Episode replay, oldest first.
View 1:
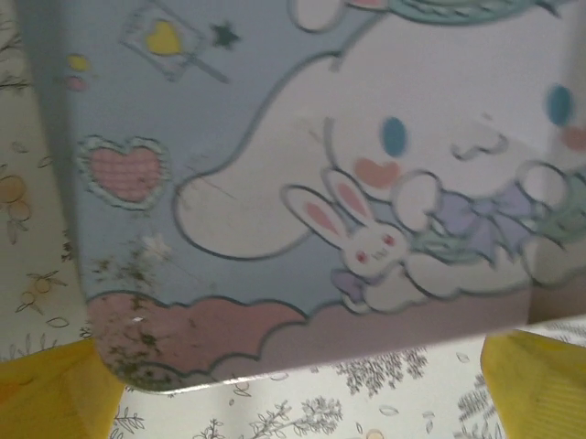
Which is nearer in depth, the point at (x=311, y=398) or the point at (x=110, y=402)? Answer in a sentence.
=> Between the point at (x=110, y=402) and the point at (x=311, y=398), the nearer to the camera turns out to be the point at (x=110, y=402).
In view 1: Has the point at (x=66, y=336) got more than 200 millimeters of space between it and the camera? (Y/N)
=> N
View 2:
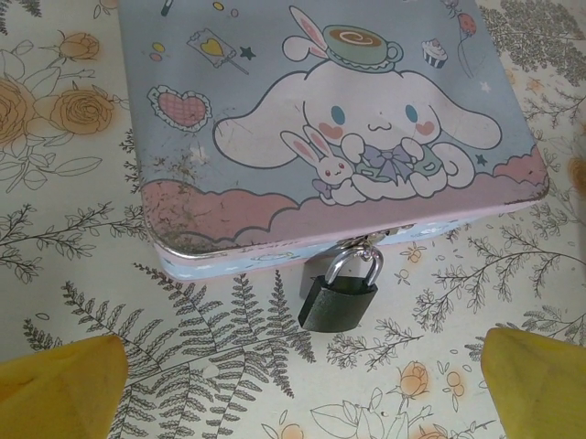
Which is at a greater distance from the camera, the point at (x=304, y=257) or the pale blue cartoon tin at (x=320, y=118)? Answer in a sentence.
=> Of the point at (x=304, y=257) and the pale blue cartoon tin at (x=320, y=118), the one farther from the camera is the point at (x=304, y=257).
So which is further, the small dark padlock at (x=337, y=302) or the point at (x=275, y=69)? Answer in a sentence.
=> When the small dark padlock at (x=337, y=302) and the point at (x=275, y=69) are compared by camera distance, the farther is the small dark padlock at (x=337, y=302).
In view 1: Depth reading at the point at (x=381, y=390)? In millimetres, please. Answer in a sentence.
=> The distance between the lens and the point at (x=381, y=390) is 156 millimeters.
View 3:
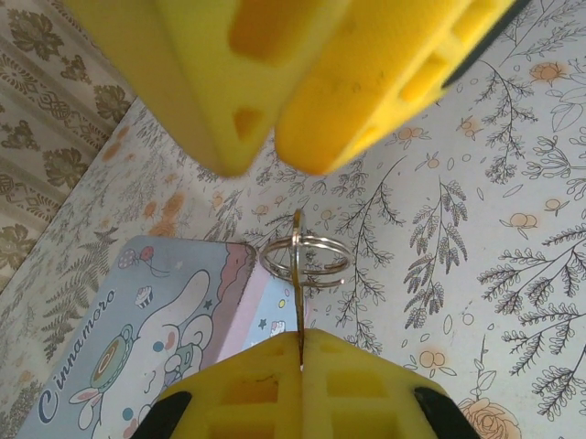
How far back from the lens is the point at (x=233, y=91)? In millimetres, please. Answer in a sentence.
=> From where the picture was taken, the point at (x=233, y=91) is about 41 millimeters away.
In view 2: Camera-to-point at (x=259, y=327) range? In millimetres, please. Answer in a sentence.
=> The z-distance from the camera to the point at (x=259, y=327) is 175 millimeters.
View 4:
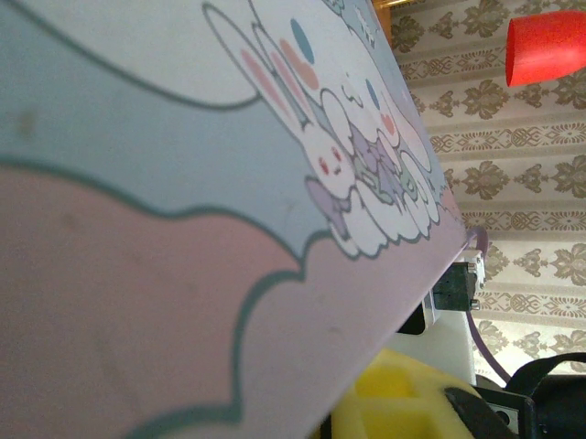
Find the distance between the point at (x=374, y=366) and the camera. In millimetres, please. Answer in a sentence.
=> The point at (x=374, y=366) lies at roughly 70 millimeters from the camera.
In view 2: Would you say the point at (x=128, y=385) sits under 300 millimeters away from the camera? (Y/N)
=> Y
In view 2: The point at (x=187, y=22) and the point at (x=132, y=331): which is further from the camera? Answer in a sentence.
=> Checking the point at (x=187, y=22) against the point at (x=132, y=331), the farther from the camera turns out to be the point at (x=132, y=331).
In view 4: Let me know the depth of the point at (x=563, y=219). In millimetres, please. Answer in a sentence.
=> The point at (x=563, y=219) is at a depth of 567 millimeters.
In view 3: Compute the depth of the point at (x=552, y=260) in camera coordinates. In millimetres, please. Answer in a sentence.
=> The z-distance from the camera to the point at (x=552, y=260) is 194 millimeters.
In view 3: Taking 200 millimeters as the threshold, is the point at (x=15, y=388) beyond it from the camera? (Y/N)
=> Y
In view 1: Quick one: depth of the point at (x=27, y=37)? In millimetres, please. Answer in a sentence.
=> The distance between the camera and the point at (x=27, y=37) comes out to 145 millimeters.
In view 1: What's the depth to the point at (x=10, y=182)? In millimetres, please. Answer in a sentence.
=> The camera is separated from the point at (x=10, y=182) by 150 millimeters.
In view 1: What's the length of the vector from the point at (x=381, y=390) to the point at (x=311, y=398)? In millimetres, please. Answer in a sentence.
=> The actual distance between the point at (x=381, y=390) and the point at (x=311, y=398) is close to 31 millimeters.
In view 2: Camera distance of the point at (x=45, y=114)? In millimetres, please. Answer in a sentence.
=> The picture puts the point at (x=45, y=114) at a depth of 173 millimeters.
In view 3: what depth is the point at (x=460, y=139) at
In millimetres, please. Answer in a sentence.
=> Seen from the camera, the point at (x=460, y=139) lies at a depth of 264 millimeters.
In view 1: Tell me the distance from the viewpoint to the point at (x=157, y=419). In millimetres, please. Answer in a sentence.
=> Along the camera's viewing axis, the point at (x=157, y=419) is 159 millimeters out.
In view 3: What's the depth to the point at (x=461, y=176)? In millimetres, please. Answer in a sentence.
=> Along the camera's viewing axis, the point at (x=461, y=176) is 248 millimeters out.
